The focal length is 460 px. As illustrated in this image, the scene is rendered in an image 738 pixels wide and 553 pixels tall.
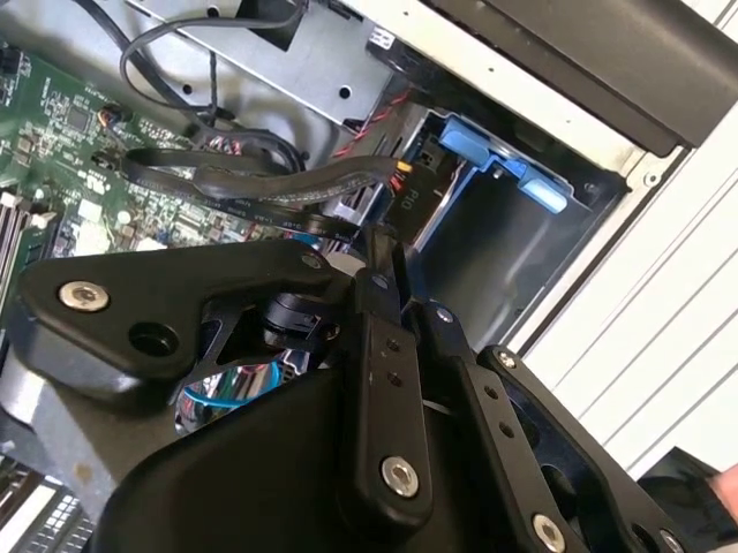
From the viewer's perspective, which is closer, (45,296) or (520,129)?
(45,296)

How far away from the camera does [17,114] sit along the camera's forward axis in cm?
27.9

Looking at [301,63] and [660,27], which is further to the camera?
[301,63]

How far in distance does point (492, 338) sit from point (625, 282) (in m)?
0.209

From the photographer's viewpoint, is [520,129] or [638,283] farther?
[638,283]

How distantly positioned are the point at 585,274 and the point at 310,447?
12.2 centimetres

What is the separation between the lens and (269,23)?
0.180 m

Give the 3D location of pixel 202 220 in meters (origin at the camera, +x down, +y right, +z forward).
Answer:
(-0.036, -0.109, 0.302)

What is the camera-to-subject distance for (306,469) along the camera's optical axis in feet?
0.225

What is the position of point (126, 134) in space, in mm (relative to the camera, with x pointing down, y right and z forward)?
(-88, -150, 282)

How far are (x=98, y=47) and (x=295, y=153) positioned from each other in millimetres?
134

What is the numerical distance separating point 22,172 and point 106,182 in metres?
0.055

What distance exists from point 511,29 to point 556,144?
0.040m

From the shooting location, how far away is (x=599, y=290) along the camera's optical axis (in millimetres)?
338

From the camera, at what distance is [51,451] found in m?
0.068

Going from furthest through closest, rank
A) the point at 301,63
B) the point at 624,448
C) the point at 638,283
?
the point at 624,448 > the point at 638,283 > the point at 301,63

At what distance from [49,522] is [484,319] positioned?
46.3 cm

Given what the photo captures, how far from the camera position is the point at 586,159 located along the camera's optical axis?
143 mm

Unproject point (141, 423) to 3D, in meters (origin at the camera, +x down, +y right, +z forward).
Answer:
(0.022, -0.034, 0.068)

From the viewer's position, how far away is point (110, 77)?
0.919ft

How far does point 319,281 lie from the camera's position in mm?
111

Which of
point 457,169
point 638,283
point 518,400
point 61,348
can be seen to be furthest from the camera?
point 638,283

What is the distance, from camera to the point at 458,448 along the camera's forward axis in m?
0.086
